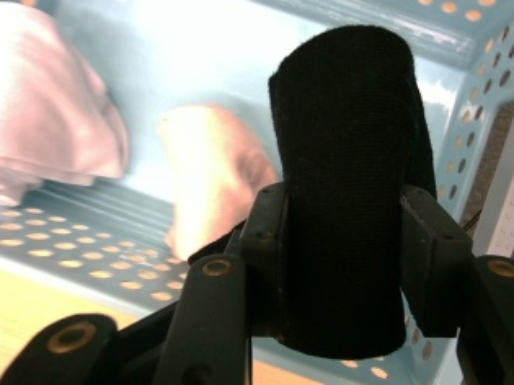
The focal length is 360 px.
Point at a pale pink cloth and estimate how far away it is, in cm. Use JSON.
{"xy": [44, 128], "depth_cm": 17.6}
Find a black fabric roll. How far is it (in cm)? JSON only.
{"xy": [345, 95], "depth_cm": 8.8}
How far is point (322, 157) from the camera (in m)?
0.089
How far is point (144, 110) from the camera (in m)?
0.232
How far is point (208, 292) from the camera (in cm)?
6.3
